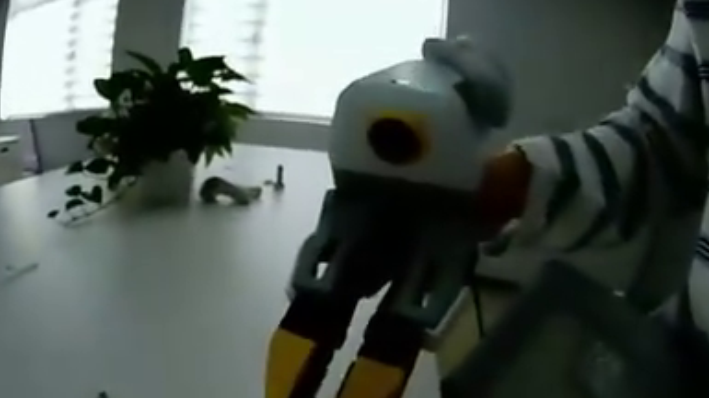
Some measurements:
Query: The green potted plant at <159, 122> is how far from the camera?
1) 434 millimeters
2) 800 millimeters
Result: 2)
